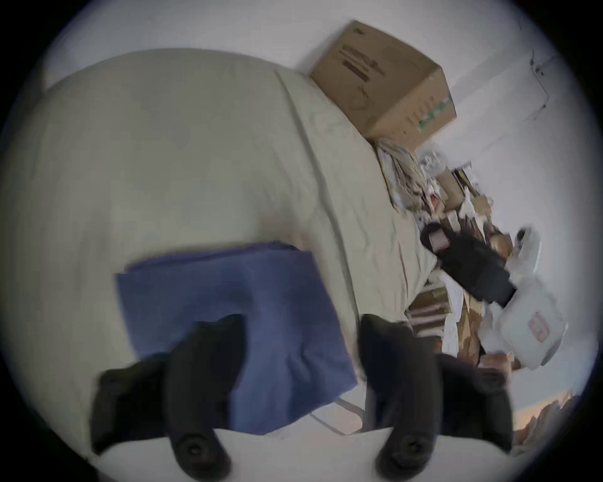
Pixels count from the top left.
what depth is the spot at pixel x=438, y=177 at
Close to 48.2 inches.

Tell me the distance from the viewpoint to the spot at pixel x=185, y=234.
Estimated at 6.9 inches.

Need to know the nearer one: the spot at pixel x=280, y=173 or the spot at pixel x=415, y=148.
That's the spot at pixel x=280, y=173.

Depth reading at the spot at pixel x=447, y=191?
The spot at pixel x=447, y=191 sits about 47.9 inches away.

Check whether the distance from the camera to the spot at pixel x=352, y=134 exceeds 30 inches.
No

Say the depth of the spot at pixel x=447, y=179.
It's roughly 48.0 inches from the lens.

